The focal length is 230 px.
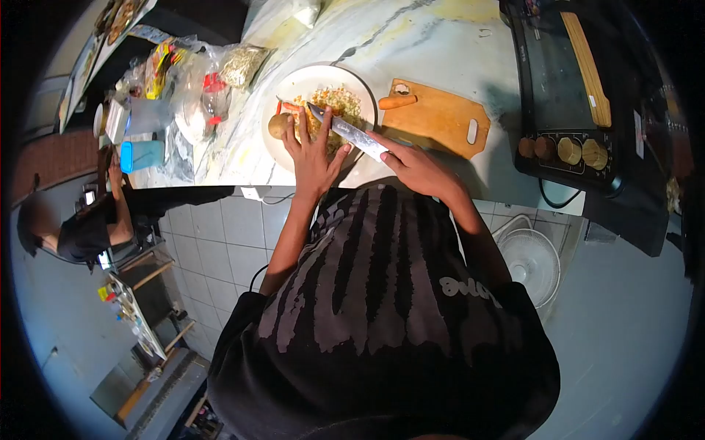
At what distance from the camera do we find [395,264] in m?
0.262

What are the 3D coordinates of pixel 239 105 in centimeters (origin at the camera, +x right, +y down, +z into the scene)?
(-29.7, -30.9, 46.0)

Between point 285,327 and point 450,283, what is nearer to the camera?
point 285,327

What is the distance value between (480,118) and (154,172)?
1.013m

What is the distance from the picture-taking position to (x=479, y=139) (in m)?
0.417

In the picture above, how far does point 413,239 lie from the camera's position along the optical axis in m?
0.299

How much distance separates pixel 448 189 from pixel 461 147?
7.48 inches

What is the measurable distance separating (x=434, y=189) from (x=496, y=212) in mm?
1285

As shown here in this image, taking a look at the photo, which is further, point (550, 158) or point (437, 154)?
point (437, 154)

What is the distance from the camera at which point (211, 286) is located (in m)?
1.919

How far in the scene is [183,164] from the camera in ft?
1.739

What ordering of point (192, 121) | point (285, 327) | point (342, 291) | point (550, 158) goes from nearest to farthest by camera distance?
1. point (285, 327)
2. point (342, 291)
3. point (550, 158)
4. point (192, 121)

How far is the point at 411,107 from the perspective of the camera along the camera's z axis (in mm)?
407

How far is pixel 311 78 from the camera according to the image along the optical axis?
16.44 inches

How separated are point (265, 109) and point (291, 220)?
27.7 cm

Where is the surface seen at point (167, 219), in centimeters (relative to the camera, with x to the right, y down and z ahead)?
(-194.1, -7.4, 173.6)

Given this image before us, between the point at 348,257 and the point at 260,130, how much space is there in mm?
403

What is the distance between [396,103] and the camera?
395 millimetres

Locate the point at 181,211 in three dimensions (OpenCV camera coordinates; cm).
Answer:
(-167.1, -14.8, 168.9)

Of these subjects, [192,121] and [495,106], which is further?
[192,121]

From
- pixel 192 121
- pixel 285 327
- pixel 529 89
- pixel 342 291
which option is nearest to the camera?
pixel 285 327

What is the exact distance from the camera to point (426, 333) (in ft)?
0.571

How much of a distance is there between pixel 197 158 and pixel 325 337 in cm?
62.7
